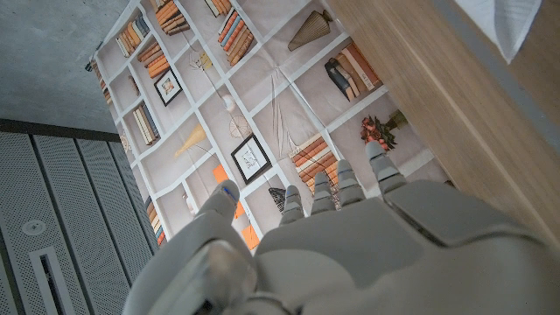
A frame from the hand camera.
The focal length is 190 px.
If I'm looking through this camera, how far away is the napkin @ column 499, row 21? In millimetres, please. It's about 193 mm away.
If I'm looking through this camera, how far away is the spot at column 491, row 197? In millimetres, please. It's about 355 mm away.
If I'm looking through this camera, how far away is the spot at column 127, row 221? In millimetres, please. It's about 1296 mm away.
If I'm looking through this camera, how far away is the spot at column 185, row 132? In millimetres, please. It's about 663 mm away.
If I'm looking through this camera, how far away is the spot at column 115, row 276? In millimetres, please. It's about 1095 mm away.
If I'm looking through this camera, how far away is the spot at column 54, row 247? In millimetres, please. It's about 961 mm away.
